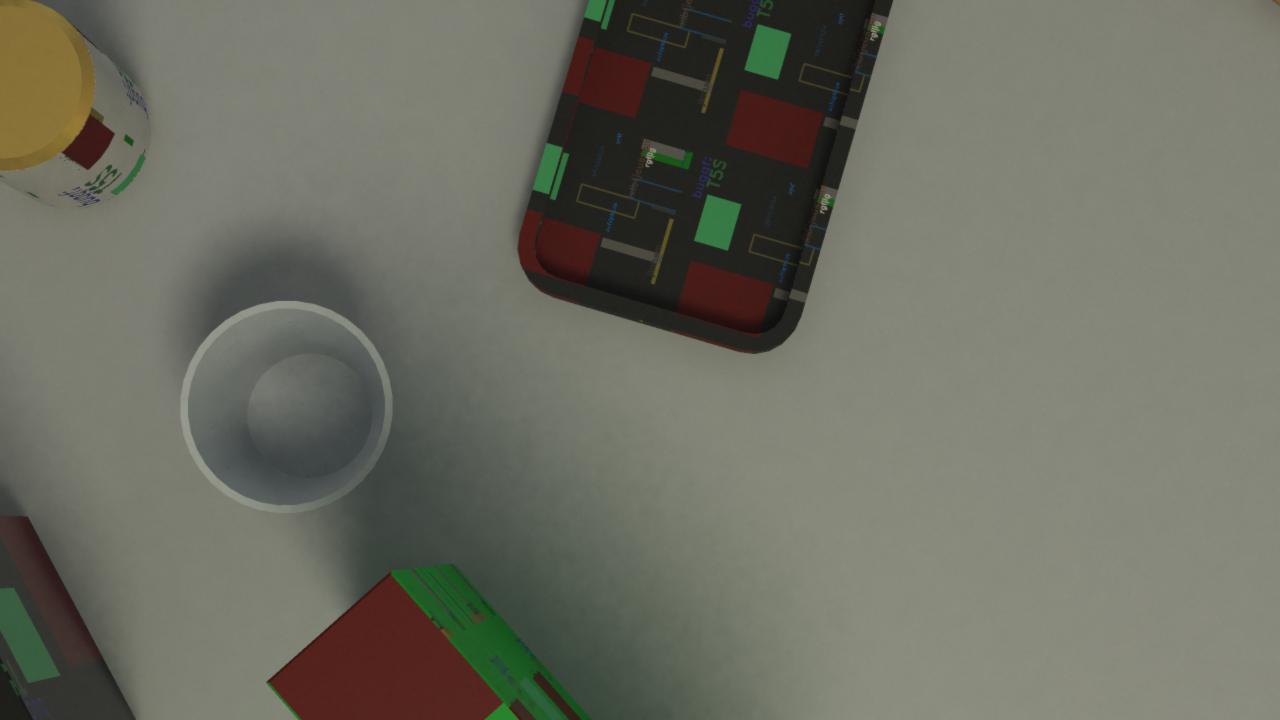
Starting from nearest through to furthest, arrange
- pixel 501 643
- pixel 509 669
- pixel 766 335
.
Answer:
pixel 509 669, pixel 501 643, pixel 766 335

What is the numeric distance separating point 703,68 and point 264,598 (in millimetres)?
289

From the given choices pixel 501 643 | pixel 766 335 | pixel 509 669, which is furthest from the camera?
pixel 766 335

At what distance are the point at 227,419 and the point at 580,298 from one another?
15.3 cm

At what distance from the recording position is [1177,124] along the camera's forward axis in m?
1.10

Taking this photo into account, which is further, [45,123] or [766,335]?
[766,335]

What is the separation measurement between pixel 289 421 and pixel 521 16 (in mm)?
197

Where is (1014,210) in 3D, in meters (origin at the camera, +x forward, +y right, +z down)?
(1.101, 0.158, -0.063)

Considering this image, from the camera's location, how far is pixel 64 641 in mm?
1036

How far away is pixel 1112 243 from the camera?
110.0cm

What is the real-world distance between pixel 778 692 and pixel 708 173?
0.719 feet

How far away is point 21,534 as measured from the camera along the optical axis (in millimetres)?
1063

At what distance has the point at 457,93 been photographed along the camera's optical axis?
1105mm

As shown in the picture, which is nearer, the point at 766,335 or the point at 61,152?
the point at 61,152

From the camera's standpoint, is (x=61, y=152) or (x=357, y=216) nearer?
(x=61, y=152)

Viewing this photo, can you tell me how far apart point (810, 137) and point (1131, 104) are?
13.7 cm

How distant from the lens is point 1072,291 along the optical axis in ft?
3.60

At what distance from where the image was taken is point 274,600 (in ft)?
3.58

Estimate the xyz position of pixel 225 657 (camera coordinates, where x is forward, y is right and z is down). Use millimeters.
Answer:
(1088, -173, 124)

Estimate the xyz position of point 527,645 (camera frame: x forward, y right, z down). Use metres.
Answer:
(1.088, -0.047, 0.119)

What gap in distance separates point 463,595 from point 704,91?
0.810 feet

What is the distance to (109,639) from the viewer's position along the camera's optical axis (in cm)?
108.9

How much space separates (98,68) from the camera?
39.25 inches
